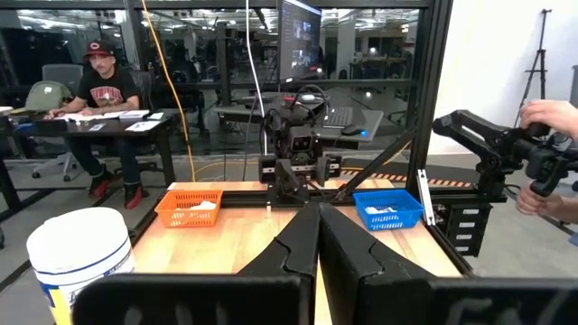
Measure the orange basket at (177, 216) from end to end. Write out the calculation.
Actual size ~ 16.2 cm
Opposite edges: (155, 209), (219, 208)
Size in pixels = sqrt((219 - 155)**2 + (209 - 208)**2) = 64 px
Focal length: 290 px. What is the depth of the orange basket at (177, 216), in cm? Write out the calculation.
Distance = focal length * actual size / size in pixels = 290 * 16.2 / 64 = 73.4 cm
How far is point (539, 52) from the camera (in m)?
2.83
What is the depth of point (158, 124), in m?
2.04
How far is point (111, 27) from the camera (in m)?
3.00
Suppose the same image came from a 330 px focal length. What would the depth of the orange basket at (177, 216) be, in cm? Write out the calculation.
Distance = focal length * actual size / size in pixels = 330 * 16.2 / 64 = 83.5 cm
